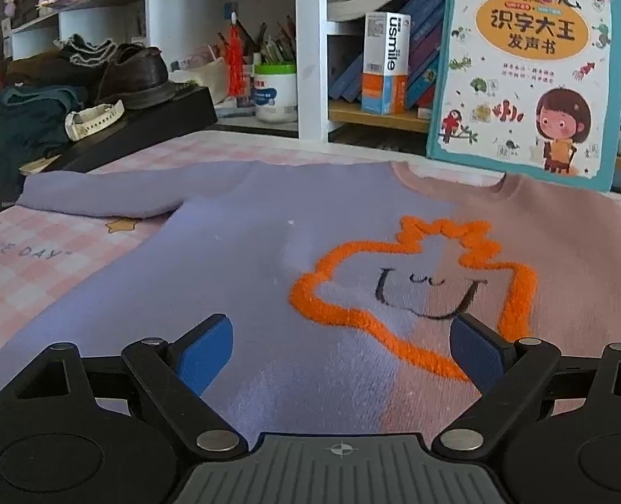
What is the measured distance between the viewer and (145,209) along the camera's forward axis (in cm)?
36.2

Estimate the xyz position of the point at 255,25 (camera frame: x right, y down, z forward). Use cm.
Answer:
(-13.4, -52.0, 85.3)

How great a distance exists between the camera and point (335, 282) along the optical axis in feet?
0.865

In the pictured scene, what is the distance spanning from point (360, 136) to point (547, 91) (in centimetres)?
29.2

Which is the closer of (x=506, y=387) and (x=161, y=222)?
(x=506, y=387)

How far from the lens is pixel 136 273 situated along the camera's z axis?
0.848ft

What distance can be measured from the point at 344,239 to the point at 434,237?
0.227 ft

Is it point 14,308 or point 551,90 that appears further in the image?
point 551,90

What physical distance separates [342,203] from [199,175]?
168 millimetres

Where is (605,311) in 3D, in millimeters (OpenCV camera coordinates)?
(180, 41, 208)

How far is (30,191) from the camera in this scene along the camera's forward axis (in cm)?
42.5

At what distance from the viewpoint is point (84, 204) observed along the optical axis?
1.292 ft

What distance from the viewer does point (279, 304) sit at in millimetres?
221

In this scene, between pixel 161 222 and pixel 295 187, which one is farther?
pixel 295 187

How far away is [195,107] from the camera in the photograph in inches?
25.85

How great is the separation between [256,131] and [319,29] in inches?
9.15

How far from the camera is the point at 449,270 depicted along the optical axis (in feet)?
0.872
